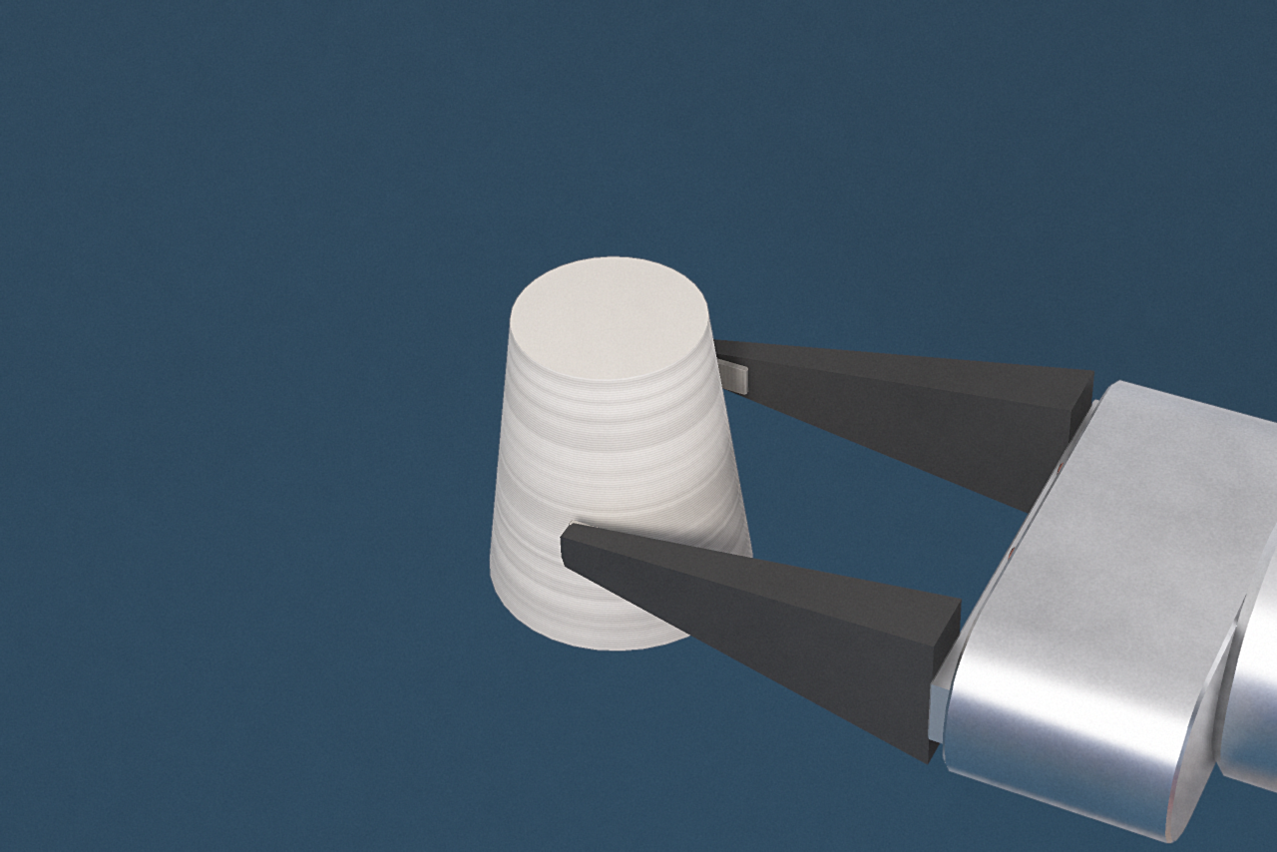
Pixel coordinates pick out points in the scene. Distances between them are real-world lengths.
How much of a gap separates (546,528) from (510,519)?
1.5 cm

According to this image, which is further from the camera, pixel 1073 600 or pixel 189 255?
pixel 189 255

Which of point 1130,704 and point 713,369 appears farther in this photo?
point 713,369

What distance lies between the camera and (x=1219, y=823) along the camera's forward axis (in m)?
2.258

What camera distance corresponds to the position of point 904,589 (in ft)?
2.208

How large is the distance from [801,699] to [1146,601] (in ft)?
5.575

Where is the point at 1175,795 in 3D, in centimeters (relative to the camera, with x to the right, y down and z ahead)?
(12.1, 8.3, 63.9)

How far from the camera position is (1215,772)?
2300 millimetres

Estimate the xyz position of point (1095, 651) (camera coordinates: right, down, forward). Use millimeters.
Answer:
(105, 52, 648)

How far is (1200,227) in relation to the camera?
2878 mm

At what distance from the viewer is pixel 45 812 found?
222.7cm

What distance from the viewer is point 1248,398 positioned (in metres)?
2.670

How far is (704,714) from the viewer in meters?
2.332

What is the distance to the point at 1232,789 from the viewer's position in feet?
7.501

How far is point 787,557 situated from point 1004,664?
1.833m

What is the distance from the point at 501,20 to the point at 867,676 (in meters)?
2.523

